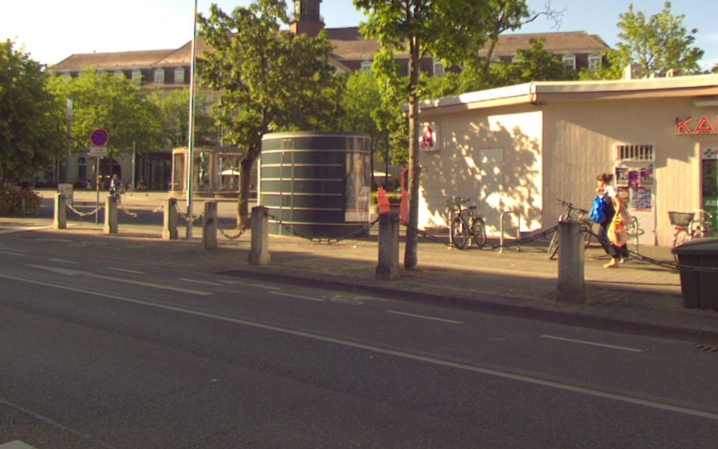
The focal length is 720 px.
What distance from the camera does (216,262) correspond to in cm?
1440

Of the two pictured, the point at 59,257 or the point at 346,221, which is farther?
the point at 346,221

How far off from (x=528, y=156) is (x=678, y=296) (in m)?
9.44

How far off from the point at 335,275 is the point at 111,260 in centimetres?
574

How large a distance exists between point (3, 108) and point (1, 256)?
49.8 ft

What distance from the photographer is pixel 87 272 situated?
12.8m

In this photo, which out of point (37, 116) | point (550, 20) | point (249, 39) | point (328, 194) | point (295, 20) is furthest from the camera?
point (37, 116)

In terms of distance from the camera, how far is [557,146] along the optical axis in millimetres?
18855

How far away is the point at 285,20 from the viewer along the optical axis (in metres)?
22.5

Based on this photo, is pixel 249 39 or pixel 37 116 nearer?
pixel 249 39

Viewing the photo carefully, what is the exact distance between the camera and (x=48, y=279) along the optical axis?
11136mm

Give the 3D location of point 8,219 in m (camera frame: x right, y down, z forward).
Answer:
(-14.29, -0.16, 28.28)

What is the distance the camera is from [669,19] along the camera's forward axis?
1325 inches

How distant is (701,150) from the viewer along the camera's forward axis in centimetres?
1767

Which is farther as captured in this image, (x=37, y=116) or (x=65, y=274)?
(x=37, y=116)

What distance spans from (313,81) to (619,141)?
10611 millimetres

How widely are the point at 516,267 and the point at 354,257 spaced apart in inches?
133

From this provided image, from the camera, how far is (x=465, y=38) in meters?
11.8

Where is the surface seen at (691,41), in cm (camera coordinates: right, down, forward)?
(1547, -831, 3400)

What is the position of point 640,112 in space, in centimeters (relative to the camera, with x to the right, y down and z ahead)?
(695, -274, 1818)

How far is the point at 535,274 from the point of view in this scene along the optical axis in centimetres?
1289

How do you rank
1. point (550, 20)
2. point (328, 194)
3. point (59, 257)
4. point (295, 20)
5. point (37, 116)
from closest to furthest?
1. point (59, 257)
2. point (328, 194)
3. point (295, 20)
4. point (550, 20)
5. point (37, 116)

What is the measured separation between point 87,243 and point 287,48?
7.94 meters
